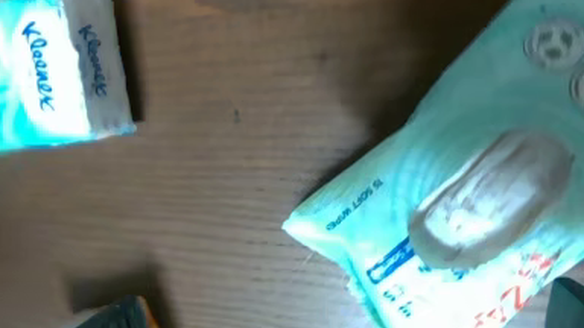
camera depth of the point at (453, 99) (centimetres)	12.6
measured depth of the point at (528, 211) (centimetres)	11.4
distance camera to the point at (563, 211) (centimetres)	11.1
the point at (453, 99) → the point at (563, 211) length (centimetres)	3.8
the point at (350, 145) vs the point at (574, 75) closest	point at (574, 75)
